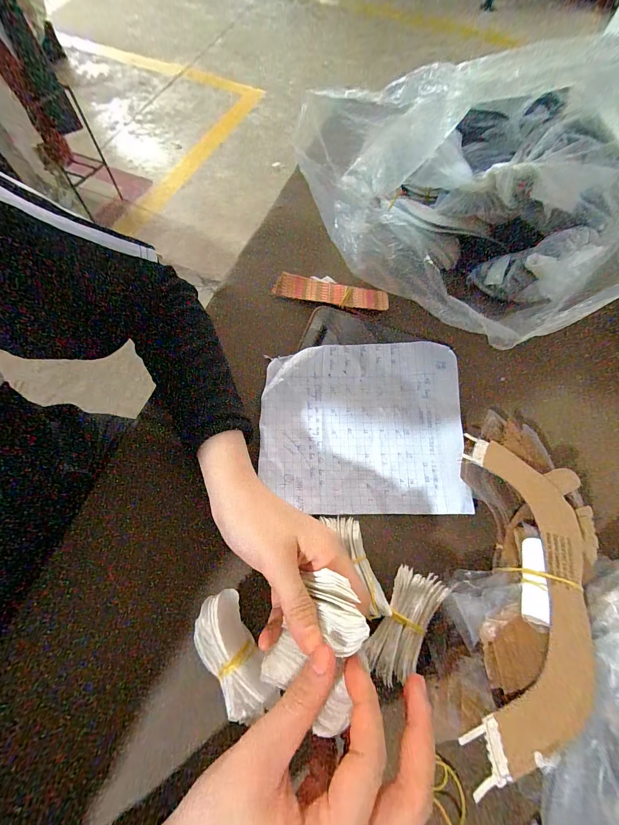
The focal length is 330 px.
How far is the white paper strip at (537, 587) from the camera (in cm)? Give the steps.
Endpoints: (536, 537), (536, 624)
Physical size ≈ 6.1 cm
Size in pixels = 624 - 537 = 87 px
Depth = focal length · physical size / size in pixels = 330 · 6.1 / 87 = 23.1 cm
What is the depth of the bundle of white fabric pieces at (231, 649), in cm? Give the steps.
Endpoints: (207, 598), (258, 719)
Physical size ≈ 9.4 cm
Size in pixels = √((258 - 207)² + (719 - 598)²) = 131 px
Depth = focal length · physical size / size in pixels = 330 · 9.4 / 131 = 23.7 cm
